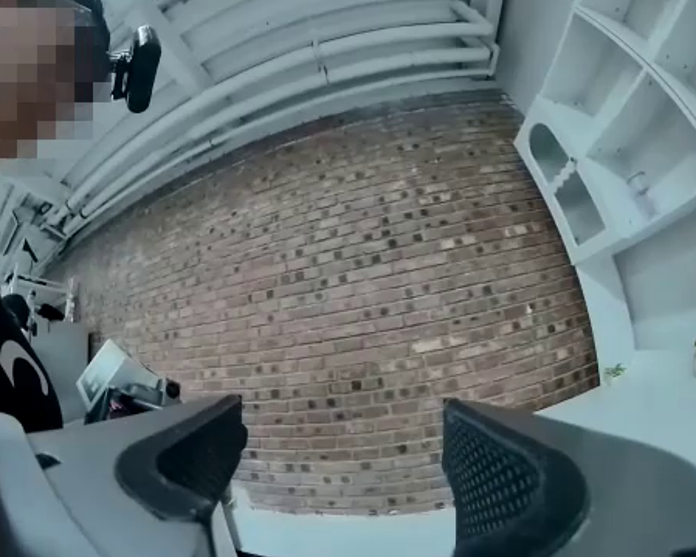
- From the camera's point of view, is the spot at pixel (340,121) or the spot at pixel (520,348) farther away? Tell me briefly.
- The spot at pixel (340,121), I'd say.
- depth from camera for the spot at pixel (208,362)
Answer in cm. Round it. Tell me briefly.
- The spot at pixel (208,362) sits about 106 centimeters away.
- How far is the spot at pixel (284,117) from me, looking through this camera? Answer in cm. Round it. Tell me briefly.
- It's about 126 centimeters away.
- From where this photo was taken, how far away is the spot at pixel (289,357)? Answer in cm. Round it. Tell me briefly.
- That's 100 centimeters.
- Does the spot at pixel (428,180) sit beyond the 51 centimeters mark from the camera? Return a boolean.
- true
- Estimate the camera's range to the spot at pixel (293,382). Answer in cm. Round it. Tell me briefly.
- 97 centimeters from the camera.
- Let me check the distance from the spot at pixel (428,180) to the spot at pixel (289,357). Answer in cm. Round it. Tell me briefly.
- That's roughly 109 centimeters.
